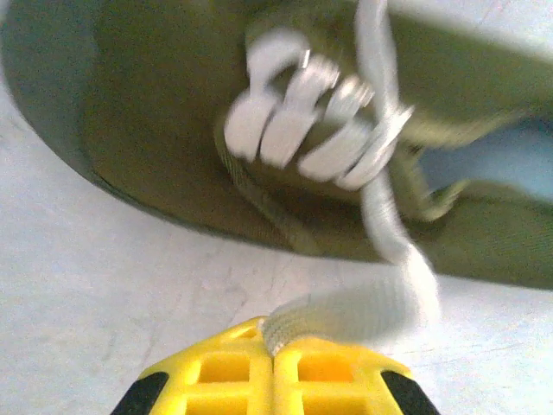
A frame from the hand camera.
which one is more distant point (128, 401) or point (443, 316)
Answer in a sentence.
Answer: My answer is point (443, 316).
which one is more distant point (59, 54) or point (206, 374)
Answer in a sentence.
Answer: My answer is point (59, 54).
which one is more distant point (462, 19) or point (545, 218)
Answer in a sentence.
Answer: My answer is point (462, 19).
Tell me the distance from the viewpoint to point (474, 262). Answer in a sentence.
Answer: It's 11.4 centimetres away.
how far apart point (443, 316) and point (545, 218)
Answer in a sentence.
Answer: They're about 6.1 centimetres apart.
